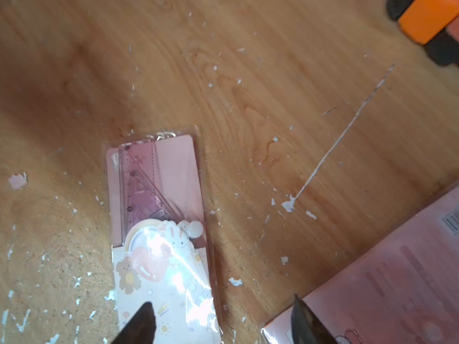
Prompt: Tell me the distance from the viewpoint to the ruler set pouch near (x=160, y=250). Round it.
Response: 19 centimeters

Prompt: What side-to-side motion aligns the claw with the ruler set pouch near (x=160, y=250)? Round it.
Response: left 5 centimeters

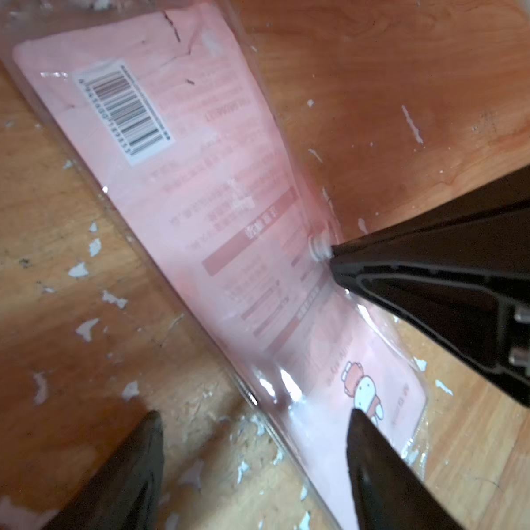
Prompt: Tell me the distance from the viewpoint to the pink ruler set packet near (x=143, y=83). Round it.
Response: 11 centimeters

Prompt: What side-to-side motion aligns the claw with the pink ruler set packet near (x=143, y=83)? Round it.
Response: left 4 centimeters

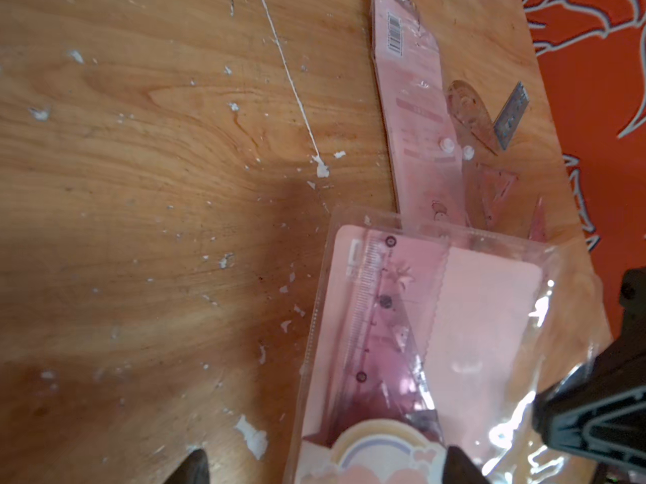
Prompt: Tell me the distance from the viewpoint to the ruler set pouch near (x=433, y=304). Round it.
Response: 12 centimeters

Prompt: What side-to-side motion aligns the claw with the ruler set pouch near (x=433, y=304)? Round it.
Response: right 4 centimeters

